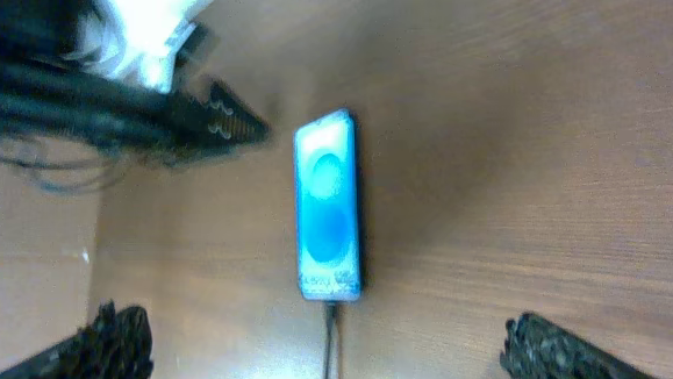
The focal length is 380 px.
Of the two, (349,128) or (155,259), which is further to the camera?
(155,259)

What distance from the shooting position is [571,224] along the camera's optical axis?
21.1 centimetres

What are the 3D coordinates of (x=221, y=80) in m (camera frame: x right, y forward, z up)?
(-0.163, 0.533, 0.154)

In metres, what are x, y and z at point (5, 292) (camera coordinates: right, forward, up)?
(-0.665, 0.747, -0.206)

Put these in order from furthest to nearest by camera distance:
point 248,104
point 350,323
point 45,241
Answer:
point 45,241 → point 248,104 → point 350,323

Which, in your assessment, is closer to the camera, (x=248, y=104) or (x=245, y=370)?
(x=245, y=370)

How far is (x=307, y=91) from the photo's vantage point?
1.291ft

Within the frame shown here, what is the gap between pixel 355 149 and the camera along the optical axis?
0.327m

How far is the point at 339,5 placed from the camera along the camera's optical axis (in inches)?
14.80

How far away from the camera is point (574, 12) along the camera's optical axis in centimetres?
22.4

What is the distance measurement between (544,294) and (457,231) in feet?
0.211

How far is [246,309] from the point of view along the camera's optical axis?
41.6 cm

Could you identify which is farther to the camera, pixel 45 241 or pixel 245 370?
pixel 45 241

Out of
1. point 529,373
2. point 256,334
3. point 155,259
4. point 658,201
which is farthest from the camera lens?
point 155,259

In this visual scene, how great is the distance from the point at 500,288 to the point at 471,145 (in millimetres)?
95

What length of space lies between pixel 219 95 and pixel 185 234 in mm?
288

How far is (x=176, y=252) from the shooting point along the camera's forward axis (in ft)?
1.840

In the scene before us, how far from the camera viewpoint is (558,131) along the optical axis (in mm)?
222

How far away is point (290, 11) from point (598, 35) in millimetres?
324

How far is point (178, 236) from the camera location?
1.844 ft

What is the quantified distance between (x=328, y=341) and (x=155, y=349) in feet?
1.240

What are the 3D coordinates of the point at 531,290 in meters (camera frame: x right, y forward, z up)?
(0.115, 0.220, -0.059)

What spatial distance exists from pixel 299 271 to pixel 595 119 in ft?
0.870
